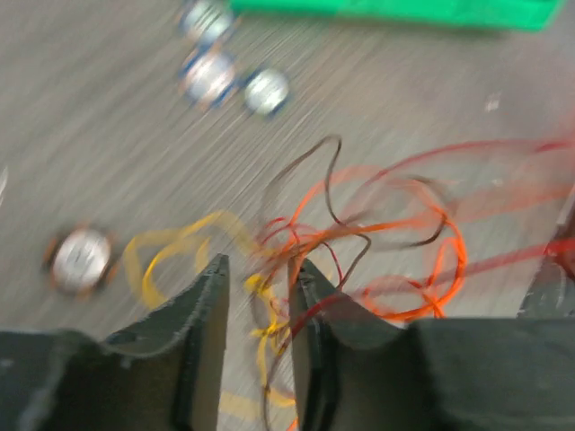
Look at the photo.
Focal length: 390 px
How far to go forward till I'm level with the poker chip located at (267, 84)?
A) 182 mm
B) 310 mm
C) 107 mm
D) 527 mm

A) 182 mm

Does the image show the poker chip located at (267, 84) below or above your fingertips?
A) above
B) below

A) above

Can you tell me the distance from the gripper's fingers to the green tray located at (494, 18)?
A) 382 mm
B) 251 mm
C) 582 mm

A) 382 mm

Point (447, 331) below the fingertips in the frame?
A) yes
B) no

A) yes

